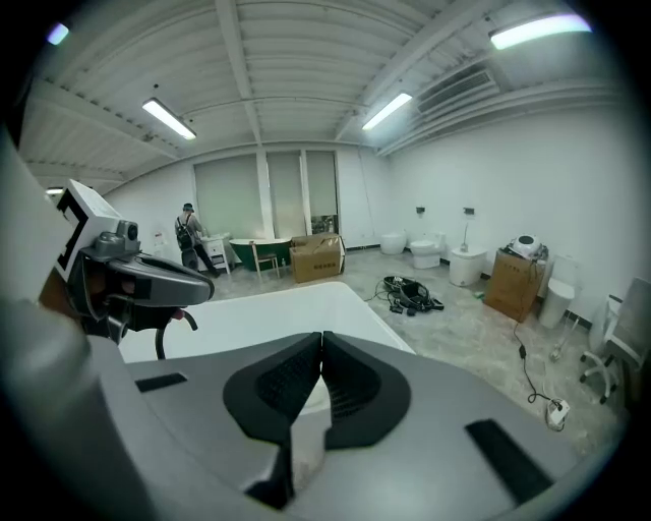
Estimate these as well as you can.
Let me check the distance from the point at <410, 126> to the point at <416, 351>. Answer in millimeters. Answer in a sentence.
The distance separating the point at <410, 126> and the point at <416, 351> is roughly 3779 mm.
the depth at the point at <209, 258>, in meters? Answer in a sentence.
The camera sees the point at <209, 258> at a depth of 2.782 m.
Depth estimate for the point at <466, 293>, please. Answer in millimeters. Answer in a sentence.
Looking through the camera, the point at <466, 293> is about 1675 mm away.
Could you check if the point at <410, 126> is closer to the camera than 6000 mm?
yep
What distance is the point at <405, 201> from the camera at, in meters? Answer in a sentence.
From where the picture was taken, the point at <405, 201> is about 3.494 m away.
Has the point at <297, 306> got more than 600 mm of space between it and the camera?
yep
